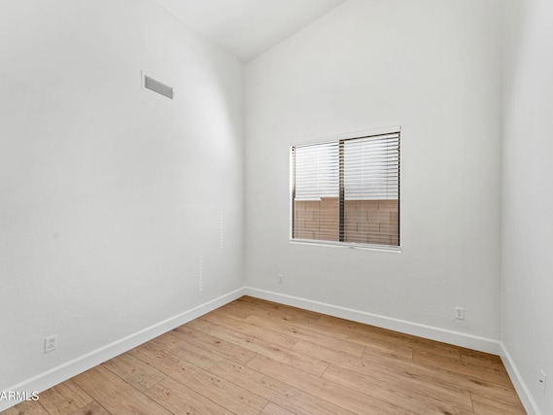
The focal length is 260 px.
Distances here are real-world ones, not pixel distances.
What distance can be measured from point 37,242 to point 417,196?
3.21 meters

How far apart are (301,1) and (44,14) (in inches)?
93.3

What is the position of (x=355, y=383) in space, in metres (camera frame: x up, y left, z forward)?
(-1.30, -0.58, 1.90)

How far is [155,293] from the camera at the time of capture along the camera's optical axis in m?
2.62

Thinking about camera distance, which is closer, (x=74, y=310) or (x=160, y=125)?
(x=74, y=310)

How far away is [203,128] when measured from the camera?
10.3ft

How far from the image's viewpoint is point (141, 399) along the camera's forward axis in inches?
69.1

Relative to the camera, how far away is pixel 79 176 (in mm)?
2057

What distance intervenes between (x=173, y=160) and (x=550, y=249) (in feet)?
9.98

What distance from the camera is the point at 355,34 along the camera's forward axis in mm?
2919

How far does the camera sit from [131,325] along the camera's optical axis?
2401mm

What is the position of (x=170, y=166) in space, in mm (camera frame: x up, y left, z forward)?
(430, 1120, 2752)

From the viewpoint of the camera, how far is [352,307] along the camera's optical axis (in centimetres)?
294

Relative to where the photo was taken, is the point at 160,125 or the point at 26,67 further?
the point at 160,125

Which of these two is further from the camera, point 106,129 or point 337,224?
point 337,224

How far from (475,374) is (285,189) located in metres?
2.56

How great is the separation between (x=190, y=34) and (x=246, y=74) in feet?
3.18

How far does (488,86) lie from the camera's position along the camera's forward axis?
2.26 m

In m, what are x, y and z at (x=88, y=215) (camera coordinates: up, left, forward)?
(-0.06, 1.52, 2.11)

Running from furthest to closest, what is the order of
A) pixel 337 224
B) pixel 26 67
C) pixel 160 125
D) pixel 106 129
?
pixel 337 224 > pixel 160 125 > pixel 106 129 > pixel 26 67

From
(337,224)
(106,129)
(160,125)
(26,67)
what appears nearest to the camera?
(26,67)

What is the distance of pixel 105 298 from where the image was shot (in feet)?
7.25

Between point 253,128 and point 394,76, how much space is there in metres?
1.89
